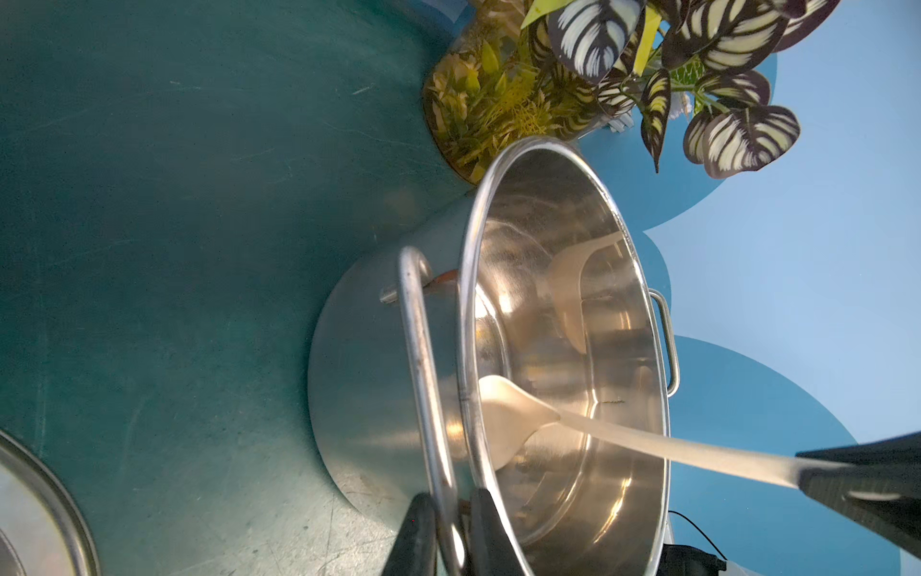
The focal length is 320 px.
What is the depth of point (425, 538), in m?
0.07
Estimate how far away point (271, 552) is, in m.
0.20
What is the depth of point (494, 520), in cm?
7.7
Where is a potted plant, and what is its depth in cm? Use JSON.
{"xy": [686, 61], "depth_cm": 21.7}
